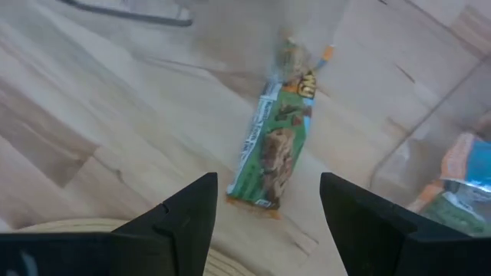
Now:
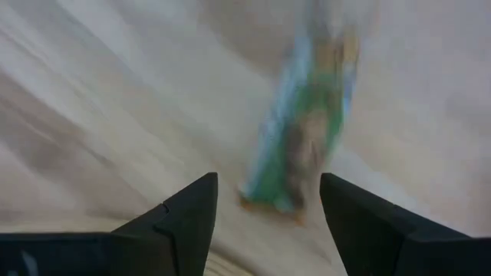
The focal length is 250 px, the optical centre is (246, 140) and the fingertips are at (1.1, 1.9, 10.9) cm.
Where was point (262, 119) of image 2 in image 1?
[244, 135]
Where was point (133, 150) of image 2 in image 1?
[138, 162]
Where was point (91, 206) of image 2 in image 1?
[103, 211]
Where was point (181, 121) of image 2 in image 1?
[178, 137]
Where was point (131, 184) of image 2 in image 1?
[137, 191]
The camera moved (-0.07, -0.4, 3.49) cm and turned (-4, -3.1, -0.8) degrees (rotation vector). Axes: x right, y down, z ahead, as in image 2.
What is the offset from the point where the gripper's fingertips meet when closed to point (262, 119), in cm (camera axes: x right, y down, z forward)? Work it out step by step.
Same point in image 1: (244, 135)
Lens distortion: small
Without the rotation = (244, 135) rotated by (4, 3.1, 0.8) degrees = (258, 118)
Shift in x = 258 − 262 = -4 px, too small to triangulate
Depth by eye ≈ 13.7 cm
Right of the camera = (x − centre x) × depth ÷ focal length = (262 − 246) × 13.7 ÷ 250 = 0.9 cm
Down from the camera = (y − centre y) × depth ÷ focal length = (119 − 140) × 13.7 ÷ 250 = -1.2 cm
From the fingertips = (right, down, depth) − fingertips = (0.9, -1.2, 13.7) − (1.1, 1.9, 10.9) = (-0.2, -3.1, 2.8) cm
Between the fingers? no
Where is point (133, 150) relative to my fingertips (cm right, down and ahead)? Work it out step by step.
Same point in image 1: (138, 162)
Lens distortion: small
Without the rotation = (138, 162) rotated by (4, 3.1, 0.8) degrees = (154, 143)
Shift in x = 154 − 133 = 21 px
Pixels from centre = 154 − 246 = -92 px
Depth = (focal length × move right − pixels from centre × move ahead) ÷ shift = (250 × (-0.07) − (-92) × 3.49) ÷ 21 = (-17.5 − (-321.08)) ÷ 21 = 303.58 ÷ 21 = 14.5 cm
Right of the camera = (x − centre x) × depth ÷ focal length = (133 − 246) × 14.5 ÷ 250 = -6.6 cm
Down from the camera = (y − centre y) × depth ÷ focal length = (150 − 140) × 14.5 ÷ 250 = 0.6 cm
From the fingertips = (right, down, depth) − fingertips = (-6.6, 0.6, 14.5) − (1.1, 1.9, 10.9) = (-7.7, -1.3, 3.6) cm
Between the fingers? no
